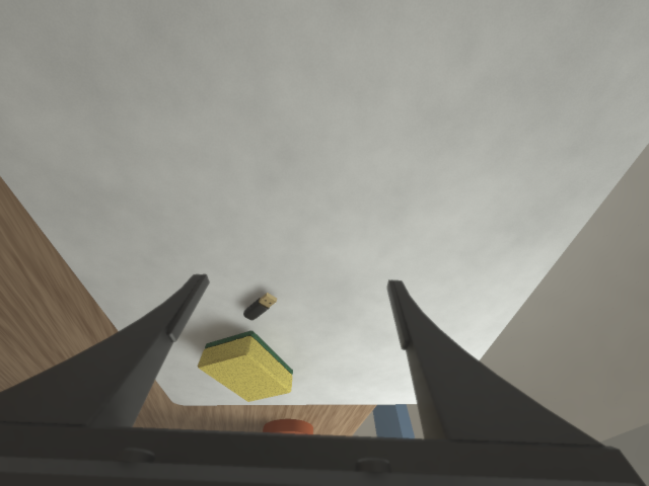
The depth of the point at (543, 267) is 8.6 inches.
The camera is separated from the plug located at (260, 307) by 9.0 inches.
The point at (543, 267) and the sponge located at (246, 367) sit about 11.9 inches from each other.
The distance from the camera to the sponge located at (246, 367) comes out to 10.1 inches.
The depth at the point at (226, 38) is 4.8 inches.
